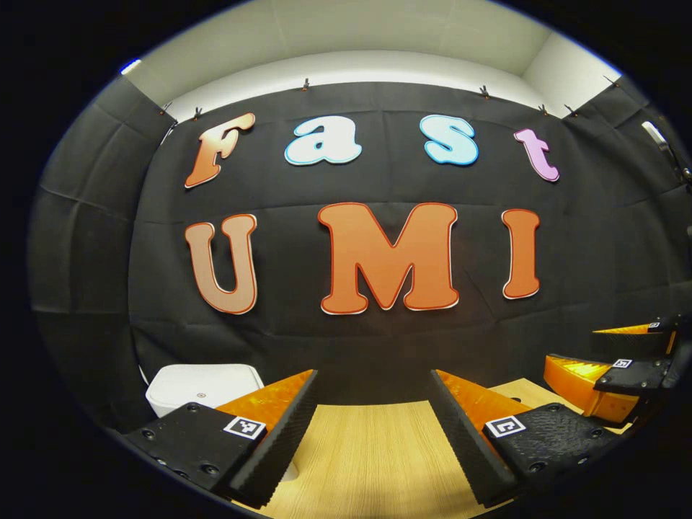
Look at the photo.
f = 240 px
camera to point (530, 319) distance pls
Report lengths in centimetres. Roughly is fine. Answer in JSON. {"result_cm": 53}
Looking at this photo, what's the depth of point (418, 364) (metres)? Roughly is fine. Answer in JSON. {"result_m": 0.57}
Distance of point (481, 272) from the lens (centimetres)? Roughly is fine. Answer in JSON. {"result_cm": 56}
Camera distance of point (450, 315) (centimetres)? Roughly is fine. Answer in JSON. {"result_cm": 56}
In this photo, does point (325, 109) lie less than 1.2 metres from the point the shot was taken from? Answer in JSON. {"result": true}
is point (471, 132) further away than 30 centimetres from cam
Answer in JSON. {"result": true}
